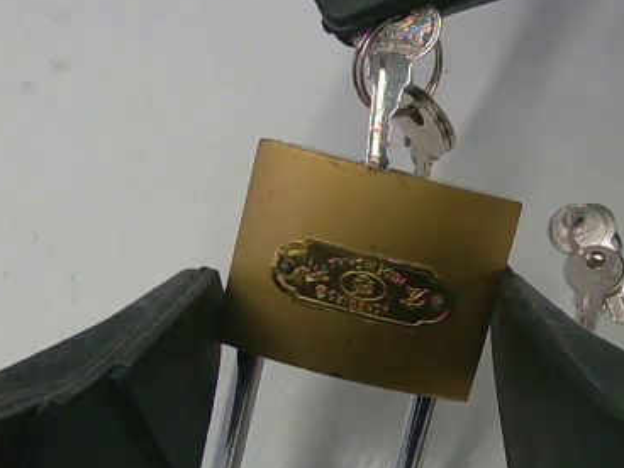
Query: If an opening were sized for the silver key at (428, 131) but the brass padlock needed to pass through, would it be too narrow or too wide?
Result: too narrow
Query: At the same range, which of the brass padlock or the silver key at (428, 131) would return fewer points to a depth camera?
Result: the silver key
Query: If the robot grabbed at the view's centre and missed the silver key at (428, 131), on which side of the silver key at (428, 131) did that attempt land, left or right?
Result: left
